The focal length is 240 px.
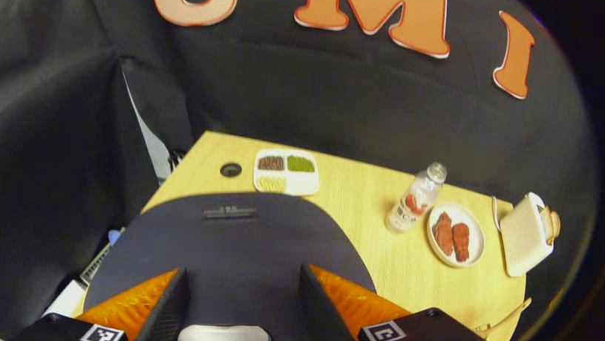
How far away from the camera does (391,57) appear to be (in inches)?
17.81

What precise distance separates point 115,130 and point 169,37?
46.8 centimetres

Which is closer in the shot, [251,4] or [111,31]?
[251,4]

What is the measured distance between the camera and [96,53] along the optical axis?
1.532ft

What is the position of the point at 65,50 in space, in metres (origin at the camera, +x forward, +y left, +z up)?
(0.347, 0.656, 0.438)

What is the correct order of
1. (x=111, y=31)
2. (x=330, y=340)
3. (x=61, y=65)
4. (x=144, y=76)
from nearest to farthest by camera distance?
(x=330, y=340)
(x=61, y=65)
(x=111, y=31)
(x=144, y=76)

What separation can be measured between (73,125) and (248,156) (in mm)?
594

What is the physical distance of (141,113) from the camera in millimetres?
780

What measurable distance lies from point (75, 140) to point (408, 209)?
0.960m

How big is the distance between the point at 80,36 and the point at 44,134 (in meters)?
0.388

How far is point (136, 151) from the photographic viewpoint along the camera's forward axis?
2.817 ft

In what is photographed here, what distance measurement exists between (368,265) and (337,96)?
438mm

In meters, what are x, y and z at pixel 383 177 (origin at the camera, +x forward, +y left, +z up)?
(0.643, -0.230, -0.019)

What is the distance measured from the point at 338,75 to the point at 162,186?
51.8 cm

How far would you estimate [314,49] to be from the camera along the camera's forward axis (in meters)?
0.483

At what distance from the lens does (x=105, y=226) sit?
71.7 centimetres

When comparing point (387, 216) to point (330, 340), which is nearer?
point (330, 340)

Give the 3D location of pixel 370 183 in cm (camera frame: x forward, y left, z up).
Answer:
(61.5, -18.4, -3.6)

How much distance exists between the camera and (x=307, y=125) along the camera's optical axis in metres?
0.658

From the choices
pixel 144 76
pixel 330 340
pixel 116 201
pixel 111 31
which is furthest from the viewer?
pixel 116 201

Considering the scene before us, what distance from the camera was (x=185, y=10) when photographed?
0.434 metres

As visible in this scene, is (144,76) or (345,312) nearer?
(345,312)

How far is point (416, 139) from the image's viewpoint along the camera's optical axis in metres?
0.583
